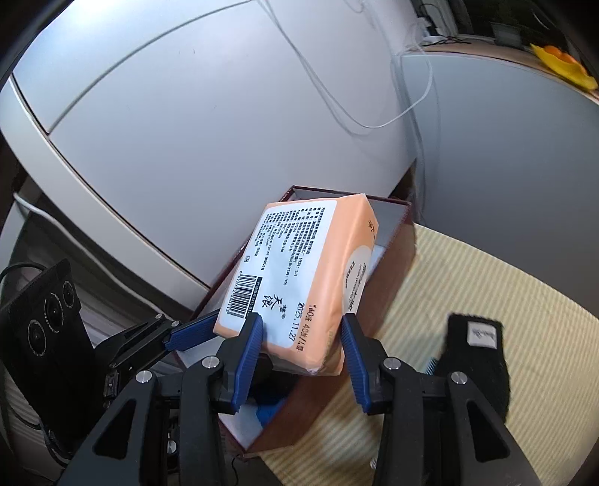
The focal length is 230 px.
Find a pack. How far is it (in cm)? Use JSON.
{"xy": [300, 277], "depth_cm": 11.8}
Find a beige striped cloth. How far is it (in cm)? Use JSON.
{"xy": [487, 284], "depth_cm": 20.9}
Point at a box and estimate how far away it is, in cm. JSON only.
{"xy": [397, 269], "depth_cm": 23.7}
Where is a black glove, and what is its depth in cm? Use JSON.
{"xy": [476, 359], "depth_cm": 14.7}
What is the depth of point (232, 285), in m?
0.144
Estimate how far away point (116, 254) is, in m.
0.196
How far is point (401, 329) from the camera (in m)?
0.238
